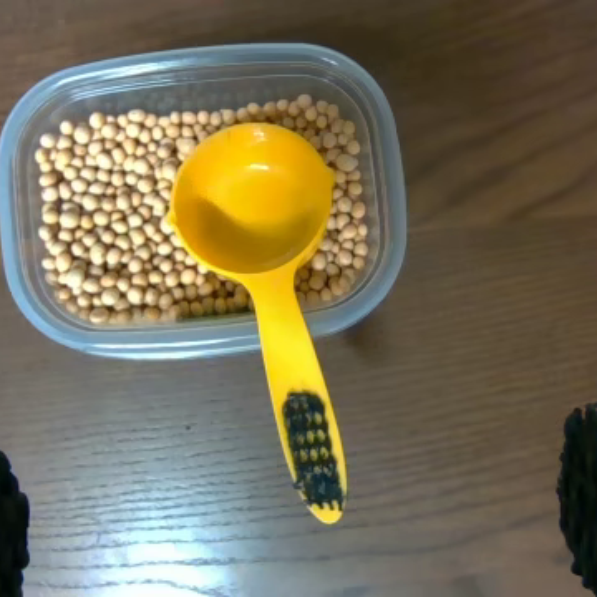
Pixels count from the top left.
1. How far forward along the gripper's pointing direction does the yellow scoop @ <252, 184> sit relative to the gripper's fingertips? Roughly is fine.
15 cm
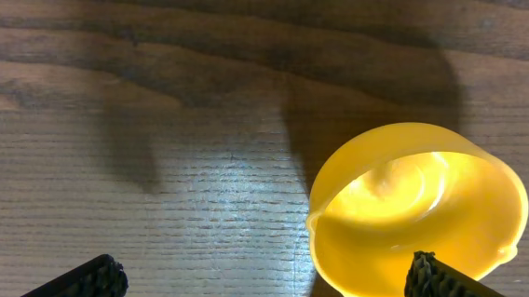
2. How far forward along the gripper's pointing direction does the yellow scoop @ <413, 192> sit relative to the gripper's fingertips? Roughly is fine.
3 cm
